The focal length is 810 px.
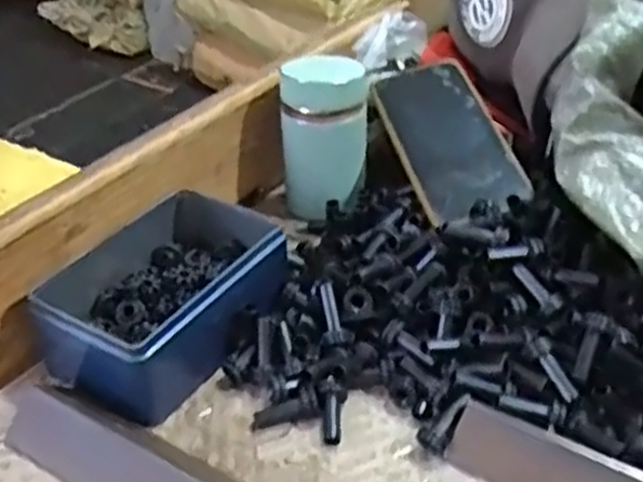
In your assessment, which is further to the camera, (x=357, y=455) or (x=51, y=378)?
(x=51, y=378)

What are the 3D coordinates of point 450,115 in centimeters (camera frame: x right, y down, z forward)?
(10.0, -9.8, 62.9)

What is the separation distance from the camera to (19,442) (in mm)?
471

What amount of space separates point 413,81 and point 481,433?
32.5 cm

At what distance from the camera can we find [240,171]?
0.643 metres

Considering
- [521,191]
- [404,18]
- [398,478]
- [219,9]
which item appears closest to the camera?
[398,478]

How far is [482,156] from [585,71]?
0.374ft

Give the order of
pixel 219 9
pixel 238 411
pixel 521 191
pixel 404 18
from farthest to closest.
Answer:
pixel 219 9 > pixel 404 18 > pixel 521 191 > pixel 238 411

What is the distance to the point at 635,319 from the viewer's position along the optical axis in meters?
0.471

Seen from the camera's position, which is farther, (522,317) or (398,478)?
(522,317)

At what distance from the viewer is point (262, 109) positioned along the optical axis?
0.626 metres

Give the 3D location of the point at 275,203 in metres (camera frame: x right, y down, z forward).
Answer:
(-0.039, -0.032, 0.686)

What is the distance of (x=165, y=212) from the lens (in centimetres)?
57.8

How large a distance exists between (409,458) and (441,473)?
0.064 feet

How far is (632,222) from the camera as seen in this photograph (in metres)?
0.475

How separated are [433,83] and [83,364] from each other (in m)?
0.350

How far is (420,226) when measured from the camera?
56.2 cm

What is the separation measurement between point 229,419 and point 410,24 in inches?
16.10

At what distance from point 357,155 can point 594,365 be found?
0.263 m

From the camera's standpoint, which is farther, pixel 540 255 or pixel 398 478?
pixel 540 255

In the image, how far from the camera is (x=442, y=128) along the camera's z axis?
61.9 cm

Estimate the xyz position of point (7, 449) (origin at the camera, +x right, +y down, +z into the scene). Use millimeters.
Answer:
(-181, 120, 465)

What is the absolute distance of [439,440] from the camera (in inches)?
17.52
